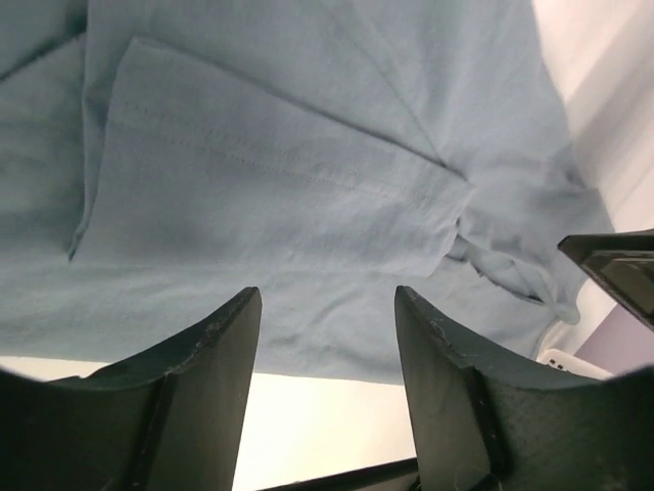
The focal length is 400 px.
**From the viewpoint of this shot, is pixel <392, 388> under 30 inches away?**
Yes

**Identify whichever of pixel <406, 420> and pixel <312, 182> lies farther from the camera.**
pixel <406, 420>

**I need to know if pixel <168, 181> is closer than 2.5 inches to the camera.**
No

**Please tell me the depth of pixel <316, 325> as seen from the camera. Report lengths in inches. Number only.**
9.6

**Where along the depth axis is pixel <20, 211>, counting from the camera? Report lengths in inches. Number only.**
5.0

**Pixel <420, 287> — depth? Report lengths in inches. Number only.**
11.3

